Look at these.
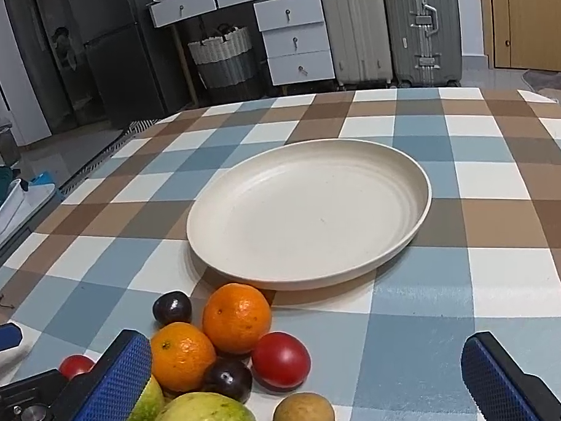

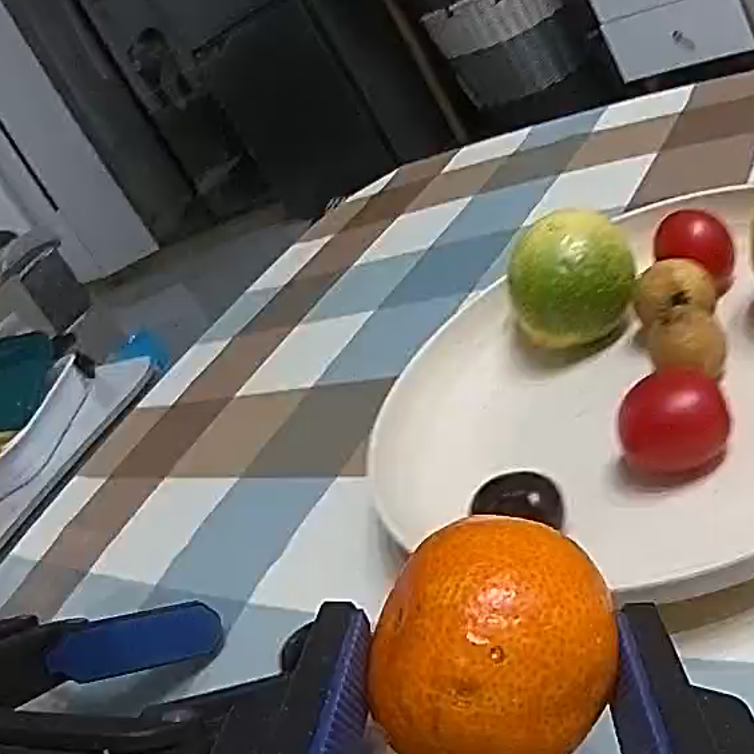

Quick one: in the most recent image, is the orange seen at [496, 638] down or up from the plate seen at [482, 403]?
down
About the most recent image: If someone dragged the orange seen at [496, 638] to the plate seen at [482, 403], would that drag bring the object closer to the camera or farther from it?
farther
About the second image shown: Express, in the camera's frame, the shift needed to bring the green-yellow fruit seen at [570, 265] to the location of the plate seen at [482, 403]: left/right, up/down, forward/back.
left: 3.1 cm; down: 4.7 cm; forward: 2.6 cm
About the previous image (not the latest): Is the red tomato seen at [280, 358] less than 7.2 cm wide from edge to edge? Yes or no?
yes
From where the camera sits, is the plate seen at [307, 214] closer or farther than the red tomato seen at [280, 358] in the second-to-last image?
farther
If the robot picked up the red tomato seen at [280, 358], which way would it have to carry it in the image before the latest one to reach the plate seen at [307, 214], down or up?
up
